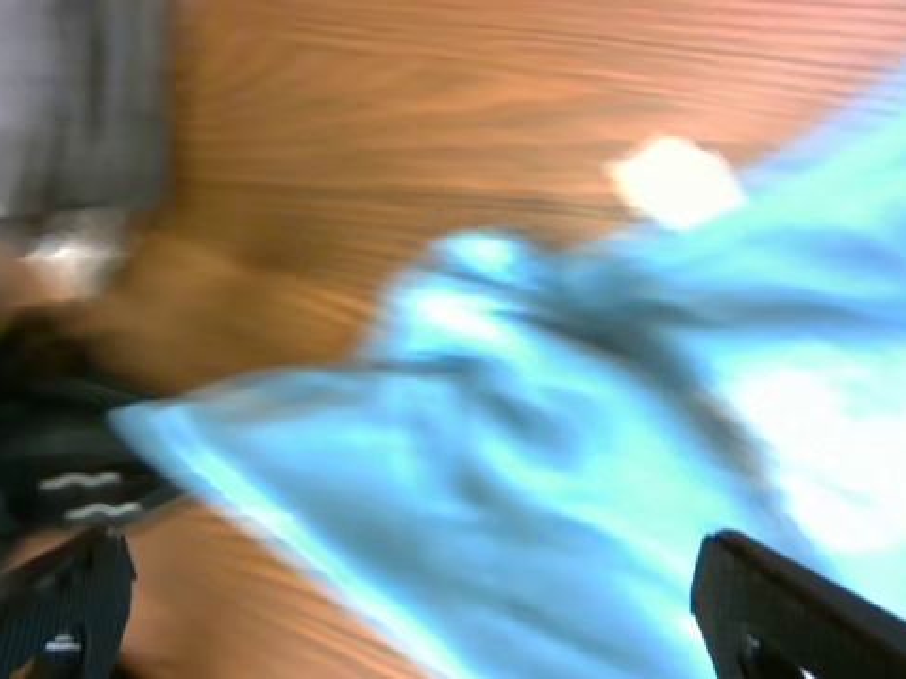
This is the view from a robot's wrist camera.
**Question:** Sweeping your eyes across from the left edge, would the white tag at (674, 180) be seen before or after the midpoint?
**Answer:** after

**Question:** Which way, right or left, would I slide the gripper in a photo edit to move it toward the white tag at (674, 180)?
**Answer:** right

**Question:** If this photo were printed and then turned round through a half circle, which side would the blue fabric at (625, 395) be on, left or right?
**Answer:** left

